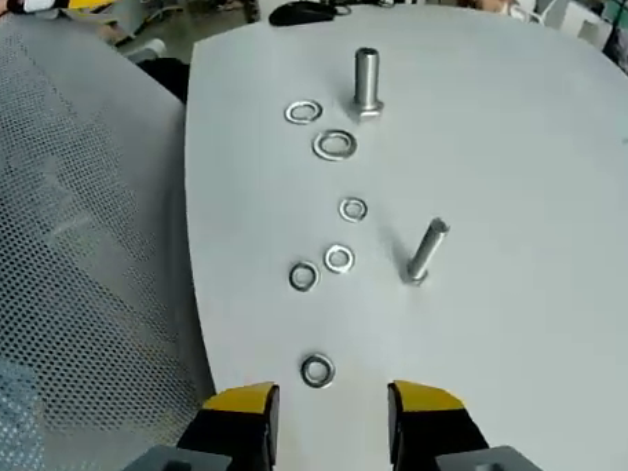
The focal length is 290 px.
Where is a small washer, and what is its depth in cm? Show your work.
Position in the image: (317, 371)
Opposite edges: (300, 370), (335, 370)
Size in the image = 335 - 300 = 35 px
Physical size ~ 2.0 cm
Distance = focal length * physical size / size in the image = 290 * 2.0 / 35 = 16.6 cm
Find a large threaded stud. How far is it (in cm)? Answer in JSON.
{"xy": [368, 81], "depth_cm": 20.4}
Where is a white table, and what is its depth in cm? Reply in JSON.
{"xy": [546, 174], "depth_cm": 20.4}
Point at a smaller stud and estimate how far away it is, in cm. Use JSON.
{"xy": [423, 252], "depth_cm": 14.2}
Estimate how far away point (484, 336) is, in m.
0.156
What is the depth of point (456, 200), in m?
0.198
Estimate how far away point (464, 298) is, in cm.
16.8
